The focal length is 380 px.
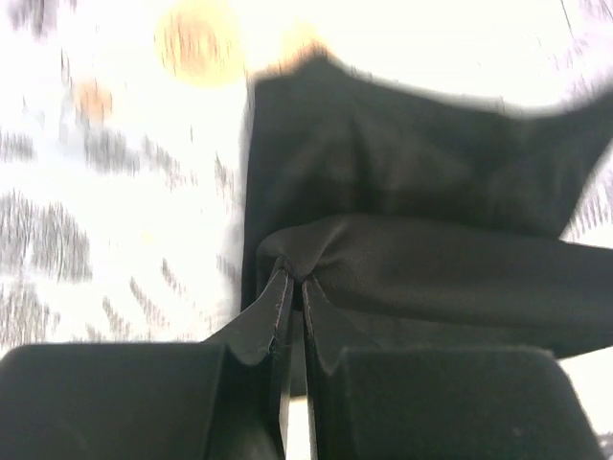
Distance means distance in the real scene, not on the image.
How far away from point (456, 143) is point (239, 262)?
5.48 inches

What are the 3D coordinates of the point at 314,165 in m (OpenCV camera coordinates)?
(0.008, -0.034, 0.188)

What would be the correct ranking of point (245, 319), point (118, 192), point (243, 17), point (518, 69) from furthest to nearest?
point (518, 69), point (118, 192), point (243, 17), point (245, 319)

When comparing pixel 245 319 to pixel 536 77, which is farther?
pixel 536 77

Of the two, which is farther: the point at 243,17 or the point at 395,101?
the point at 395,101

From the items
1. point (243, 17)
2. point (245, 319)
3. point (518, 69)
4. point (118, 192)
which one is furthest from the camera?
point (518, 69)

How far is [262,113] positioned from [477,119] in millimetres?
121

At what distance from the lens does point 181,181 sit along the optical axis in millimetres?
182

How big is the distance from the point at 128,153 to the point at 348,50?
111mm

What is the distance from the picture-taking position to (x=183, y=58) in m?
0.15

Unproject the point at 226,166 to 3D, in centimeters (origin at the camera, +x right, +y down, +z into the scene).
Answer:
(-3.6, -3.3, 18.4)

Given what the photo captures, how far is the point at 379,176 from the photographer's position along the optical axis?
199 mm

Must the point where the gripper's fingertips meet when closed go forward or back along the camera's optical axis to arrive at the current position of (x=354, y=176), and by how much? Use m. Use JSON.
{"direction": "forward", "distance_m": 0.046}

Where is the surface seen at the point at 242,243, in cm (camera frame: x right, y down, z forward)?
(-3.1, 0.6, 21.0)

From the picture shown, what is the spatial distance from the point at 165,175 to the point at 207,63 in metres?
0.06

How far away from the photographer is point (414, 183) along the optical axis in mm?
206

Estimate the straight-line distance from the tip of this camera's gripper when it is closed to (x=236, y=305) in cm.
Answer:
9.5

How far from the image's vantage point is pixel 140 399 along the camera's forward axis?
0.03 metres

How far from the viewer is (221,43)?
15.6 centimetres

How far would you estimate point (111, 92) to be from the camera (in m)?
0.15

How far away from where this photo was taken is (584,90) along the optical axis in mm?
222

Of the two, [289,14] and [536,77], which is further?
[536,77]

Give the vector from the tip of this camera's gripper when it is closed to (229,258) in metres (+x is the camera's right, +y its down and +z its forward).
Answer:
(-0.038, -0.004, 0.063)

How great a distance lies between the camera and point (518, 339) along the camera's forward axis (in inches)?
9.60

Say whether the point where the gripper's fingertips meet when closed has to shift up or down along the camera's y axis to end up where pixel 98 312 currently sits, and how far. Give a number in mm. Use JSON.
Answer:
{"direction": "down", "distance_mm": 26}
